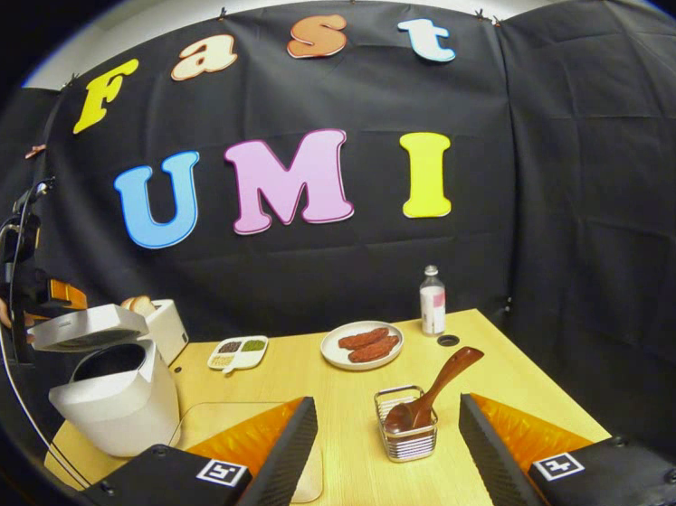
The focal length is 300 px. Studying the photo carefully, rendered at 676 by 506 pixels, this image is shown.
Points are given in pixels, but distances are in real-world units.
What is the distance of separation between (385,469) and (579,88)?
1.256 m

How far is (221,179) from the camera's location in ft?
2.644

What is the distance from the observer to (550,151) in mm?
738

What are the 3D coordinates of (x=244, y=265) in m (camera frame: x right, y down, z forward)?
(-0.288, 0.039, 0.860)

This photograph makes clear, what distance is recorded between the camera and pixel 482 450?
0.079m

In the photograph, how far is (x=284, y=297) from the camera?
889mm

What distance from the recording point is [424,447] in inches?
11.81

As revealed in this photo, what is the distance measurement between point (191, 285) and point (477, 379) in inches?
33.66

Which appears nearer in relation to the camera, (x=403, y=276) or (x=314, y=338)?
(x=314, y=338)

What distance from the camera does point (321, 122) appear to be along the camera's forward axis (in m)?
0.805

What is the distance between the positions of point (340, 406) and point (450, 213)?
0.733 m

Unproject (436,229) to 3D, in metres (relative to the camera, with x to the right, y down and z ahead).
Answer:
(0.316, -0.091, 0.898)

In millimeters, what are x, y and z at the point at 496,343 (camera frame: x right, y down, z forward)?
(366, 241, 575)

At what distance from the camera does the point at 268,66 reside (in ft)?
2.433

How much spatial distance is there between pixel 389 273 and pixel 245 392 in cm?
58.4

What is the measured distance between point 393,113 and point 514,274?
0.794 meters

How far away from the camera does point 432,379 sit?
0.508m

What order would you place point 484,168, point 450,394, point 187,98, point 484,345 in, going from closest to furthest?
point 450,394, point 484,345, point 187,98, point 484,168

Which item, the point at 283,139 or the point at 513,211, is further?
the point at 513,211

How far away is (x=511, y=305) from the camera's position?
0.964 metres

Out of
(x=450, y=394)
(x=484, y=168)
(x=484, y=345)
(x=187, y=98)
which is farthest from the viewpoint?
(x=484, y=168)

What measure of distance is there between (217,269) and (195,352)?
0.978 ft

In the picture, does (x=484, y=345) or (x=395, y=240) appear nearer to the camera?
(x=484, y=345)
